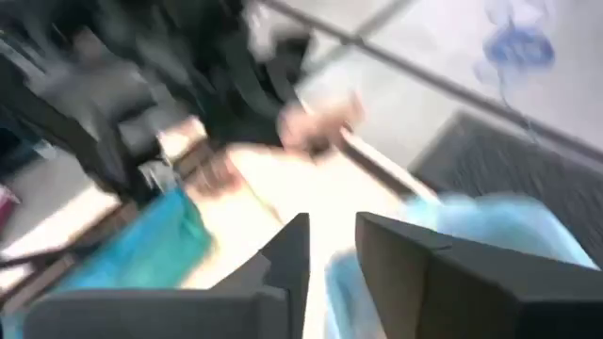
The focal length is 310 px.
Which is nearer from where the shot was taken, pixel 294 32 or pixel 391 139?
pixel 294 32

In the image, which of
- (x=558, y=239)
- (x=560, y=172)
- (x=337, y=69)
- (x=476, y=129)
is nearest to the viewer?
(x=558, y=239)

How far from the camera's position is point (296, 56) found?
27.8 centimetres

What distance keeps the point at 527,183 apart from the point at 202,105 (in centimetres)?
77.0

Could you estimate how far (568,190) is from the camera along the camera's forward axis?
0.666 m

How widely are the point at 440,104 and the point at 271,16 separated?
1558 mm

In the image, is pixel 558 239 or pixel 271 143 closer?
pixel 271 143

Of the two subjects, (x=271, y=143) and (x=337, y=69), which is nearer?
(x=271, y=143)

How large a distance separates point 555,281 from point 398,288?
0.037 metres

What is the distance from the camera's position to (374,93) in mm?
1716

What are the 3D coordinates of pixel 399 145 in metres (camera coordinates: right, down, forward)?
(0.473, -0.129, 1.495)

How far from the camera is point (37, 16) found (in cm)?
21.2

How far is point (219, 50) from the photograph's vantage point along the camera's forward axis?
0.654 feet

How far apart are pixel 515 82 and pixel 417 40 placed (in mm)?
622

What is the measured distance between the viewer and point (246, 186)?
2.093ft

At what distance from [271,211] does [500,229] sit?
399 mm

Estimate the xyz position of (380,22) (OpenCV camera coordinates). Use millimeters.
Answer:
(526, -1016, 2055)

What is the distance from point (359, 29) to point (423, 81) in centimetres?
66.9

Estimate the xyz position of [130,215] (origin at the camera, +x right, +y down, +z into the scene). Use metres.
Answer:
(-0.369, 0.093, 0.648)

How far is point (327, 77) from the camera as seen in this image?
6.150ft

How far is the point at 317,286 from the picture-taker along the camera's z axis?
19.52 inches

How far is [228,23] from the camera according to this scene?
207 millimetres

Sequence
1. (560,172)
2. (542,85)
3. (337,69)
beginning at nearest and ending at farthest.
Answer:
1. (560,172)
2. (542,85)
3. (337,69)
